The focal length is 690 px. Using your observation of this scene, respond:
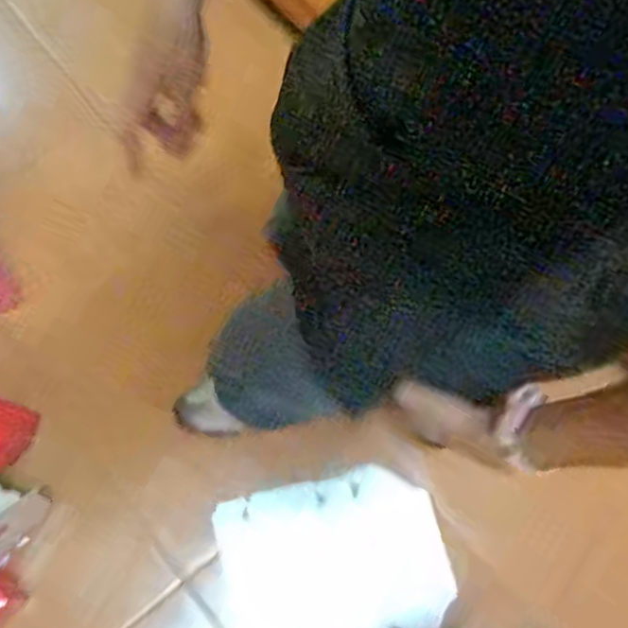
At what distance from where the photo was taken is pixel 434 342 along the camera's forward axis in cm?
51.7

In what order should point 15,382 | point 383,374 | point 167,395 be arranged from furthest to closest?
point 167,395 > point 15,382 > point 383,374

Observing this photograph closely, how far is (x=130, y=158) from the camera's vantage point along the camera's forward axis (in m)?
1.203

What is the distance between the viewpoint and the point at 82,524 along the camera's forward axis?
111.7 cm

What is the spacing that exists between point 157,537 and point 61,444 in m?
0.223

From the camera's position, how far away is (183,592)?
1115 millimetres

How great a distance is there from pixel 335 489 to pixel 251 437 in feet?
0.552

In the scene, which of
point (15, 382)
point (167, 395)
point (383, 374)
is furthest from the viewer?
point (167, 395)

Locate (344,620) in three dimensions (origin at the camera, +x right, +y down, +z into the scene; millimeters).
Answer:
(48, 494, 1125)

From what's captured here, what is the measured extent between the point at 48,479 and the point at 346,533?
19.75 inches

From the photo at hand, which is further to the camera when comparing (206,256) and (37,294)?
(206,256)

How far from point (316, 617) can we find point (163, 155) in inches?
32.36

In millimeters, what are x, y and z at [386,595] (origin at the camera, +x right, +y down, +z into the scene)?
(116, 458, 1143)

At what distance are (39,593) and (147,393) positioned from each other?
35.7 cm

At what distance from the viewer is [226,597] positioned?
112.2 centimetres

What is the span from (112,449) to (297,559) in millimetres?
360

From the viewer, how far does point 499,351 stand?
1.612 feet

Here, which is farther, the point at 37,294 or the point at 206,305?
the point at 206,305

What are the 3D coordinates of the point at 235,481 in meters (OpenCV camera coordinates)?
(-0.135, 0.289, 1.186)

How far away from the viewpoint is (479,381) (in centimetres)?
49.6

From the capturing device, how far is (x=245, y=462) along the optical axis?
3.915 feet

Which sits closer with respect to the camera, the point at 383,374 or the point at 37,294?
the point at 383,374

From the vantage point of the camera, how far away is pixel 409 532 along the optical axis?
1.177 metres
